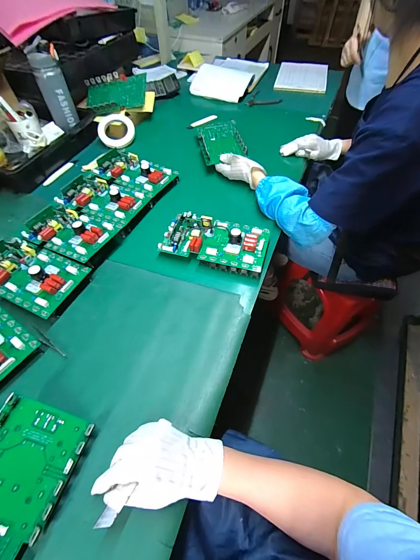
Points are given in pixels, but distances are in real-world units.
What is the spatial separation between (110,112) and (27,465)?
98.9cm

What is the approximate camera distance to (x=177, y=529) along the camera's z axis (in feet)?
1.084

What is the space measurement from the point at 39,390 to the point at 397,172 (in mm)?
723

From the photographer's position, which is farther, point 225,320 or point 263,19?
point 263,19

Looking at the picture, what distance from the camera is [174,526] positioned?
331 mm

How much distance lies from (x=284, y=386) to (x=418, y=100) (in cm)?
98.7

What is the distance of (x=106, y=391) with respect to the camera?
425mm

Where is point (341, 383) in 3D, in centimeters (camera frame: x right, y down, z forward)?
(54.9, 43.2, 108.9)

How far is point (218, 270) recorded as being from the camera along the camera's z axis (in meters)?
0.562

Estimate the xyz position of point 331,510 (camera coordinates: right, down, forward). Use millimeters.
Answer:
(149, 284, 320)

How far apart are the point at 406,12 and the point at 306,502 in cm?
71.2

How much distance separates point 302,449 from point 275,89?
54.65 inches

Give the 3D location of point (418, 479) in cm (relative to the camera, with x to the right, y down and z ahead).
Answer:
(63.5, 60.5, 79.2)

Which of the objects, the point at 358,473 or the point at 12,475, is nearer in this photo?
the point at 12,475

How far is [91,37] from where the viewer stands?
94.7 cm

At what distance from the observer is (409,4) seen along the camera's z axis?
387 mm

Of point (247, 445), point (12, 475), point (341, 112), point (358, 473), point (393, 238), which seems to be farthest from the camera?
point (341, 112)

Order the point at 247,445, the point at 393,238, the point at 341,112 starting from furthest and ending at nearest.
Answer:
1. the point at 341,112
2. the point at 393,238
3. the point at 247,445

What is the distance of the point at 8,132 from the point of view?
824 millimetres

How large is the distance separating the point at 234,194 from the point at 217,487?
63.5 centimetres

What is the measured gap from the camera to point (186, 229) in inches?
23.11

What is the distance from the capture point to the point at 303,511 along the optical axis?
0.326 metres

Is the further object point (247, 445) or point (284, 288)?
point (284, 288)
